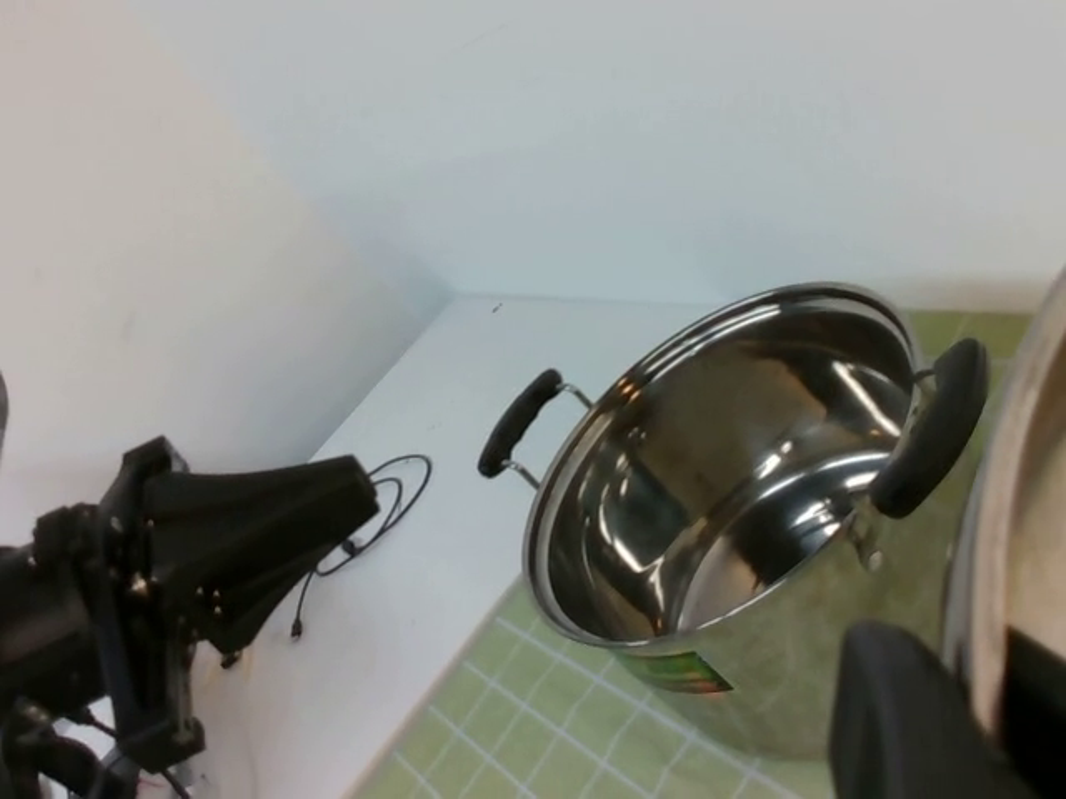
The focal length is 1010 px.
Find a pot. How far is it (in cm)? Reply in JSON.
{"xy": [750, 500], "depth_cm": 62.9}
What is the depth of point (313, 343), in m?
1.471
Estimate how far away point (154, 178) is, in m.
1.298
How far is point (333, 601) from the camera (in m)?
1.000
